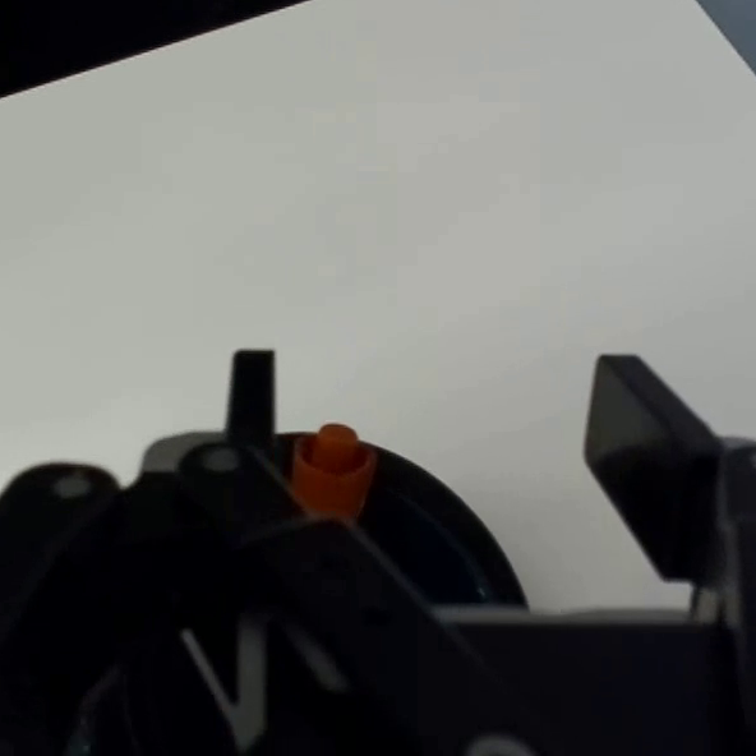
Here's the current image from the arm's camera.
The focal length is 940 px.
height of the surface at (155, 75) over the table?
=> 0 in
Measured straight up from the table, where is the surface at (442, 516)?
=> 4 in
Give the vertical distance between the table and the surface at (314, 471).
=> 4 in
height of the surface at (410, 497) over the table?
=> 4 in
